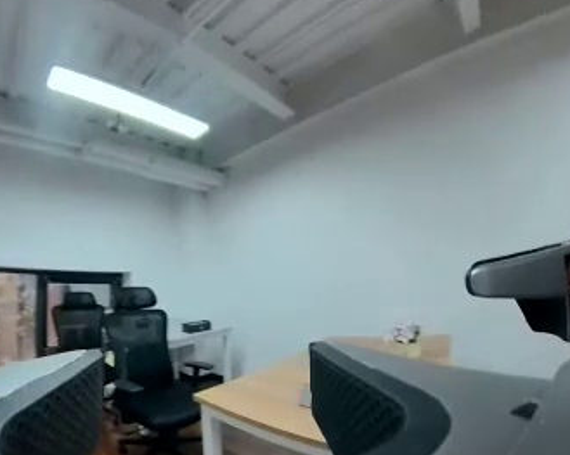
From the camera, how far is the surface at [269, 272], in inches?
The surface at [269, 272] sits about 107 in away.
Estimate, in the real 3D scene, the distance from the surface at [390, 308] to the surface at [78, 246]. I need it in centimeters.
Somewhere around 302 cm.
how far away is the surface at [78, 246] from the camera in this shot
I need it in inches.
About 87 in.
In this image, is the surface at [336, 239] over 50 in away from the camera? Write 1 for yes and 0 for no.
1
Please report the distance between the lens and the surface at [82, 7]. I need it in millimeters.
The surface at [82, 7] sits about 911 mm away.
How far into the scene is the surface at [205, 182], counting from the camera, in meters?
Depth: 3.03 m.
